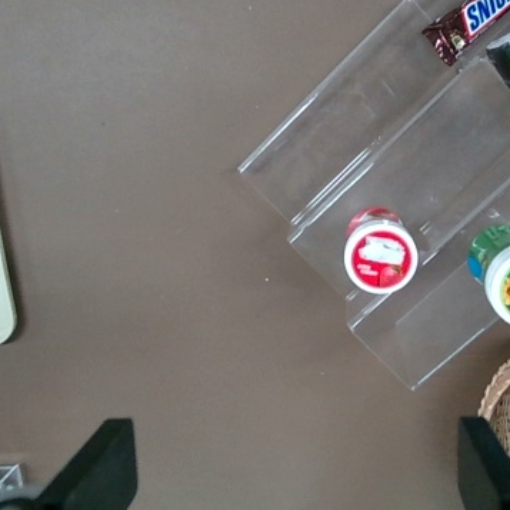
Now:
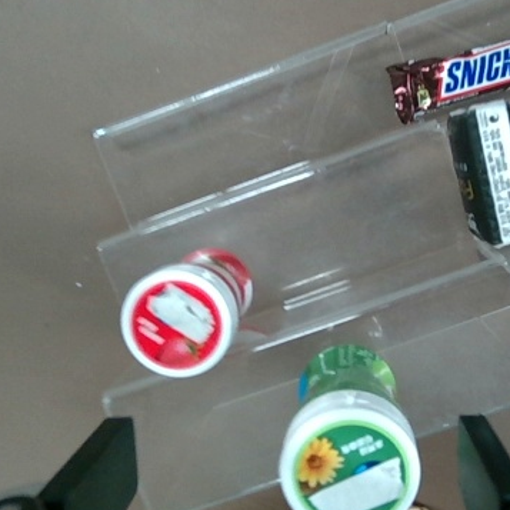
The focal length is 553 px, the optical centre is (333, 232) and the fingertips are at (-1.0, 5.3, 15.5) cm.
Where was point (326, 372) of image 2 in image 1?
[484, 248]
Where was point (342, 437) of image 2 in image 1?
out of view
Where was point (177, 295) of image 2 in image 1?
[375, 241]
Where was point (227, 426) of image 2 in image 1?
[433, 311]
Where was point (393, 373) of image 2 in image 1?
out of view
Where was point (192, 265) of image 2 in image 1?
[370, 220]
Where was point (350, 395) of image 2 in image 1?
out of view
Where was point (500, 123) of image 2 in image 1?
out of view
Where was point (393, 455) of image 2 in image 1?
out of view
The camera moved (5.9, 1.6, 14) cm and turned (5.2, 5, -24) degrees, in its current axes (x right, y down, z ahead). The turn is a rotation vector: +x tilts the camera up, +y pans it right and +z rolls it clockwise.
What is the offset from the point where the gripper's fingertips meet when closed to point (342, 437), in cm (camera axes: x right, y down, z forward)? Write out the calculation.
Same point in image 1: out of view, so can't triangulate
Depth by eye ≈ 20.9 cm
Right of the camera = (x − centre x) × depth / focal length = (342 − 333) × 20.9 / 553 = 0.3 cm
Down from the camera = (y − centre y) × depth / focal length = (437 − 232) × 20.9 / 553 = 7.7 cm
From the fingertips = (right, down, depth) − fingertips = (0.3, 7.7, 20.9) − (-1.0, 5.3, 15.5) = (1.3, 2.4, 5.4) cm
Between the fingers? no
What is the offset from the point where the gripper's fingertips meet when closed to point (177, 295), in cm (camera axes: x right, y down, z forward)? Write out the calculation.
Same point in image 1: (375, 241)
Lens distortion: small
With the camera's turn undone = (375, 241) rotated by (-5.2, -5, 24) degrees = (310, 296)
Shift in x = 310 − 177 = 133 px
Pixels from centre = 310 − 333 = -23 px
Depth = (focal length × move right − pixels from centre × move ahead) / shift = (553 × 5.9 − (-23) × 14) / 133 = (3262.7 − (-322)) / 133 = 3584.7 / 133 = 27.0 cm
Right of the camera = (x − centre x) × depth / focal length = (177 − 333) × 27.0 / 553 = -7.6 cm
Down from the camera = (y − centre y) × depth / focal length = (295 − 232) × 27.0 / 553 = 3.1 cm
From the fingertips = (right, down, depth) − fingertips = (-7.6, 3.1, 27.0) − (-1.0, 5.3, 15.5) = (-6.6, -2.2, 11.5) cm
Between the fingers? no
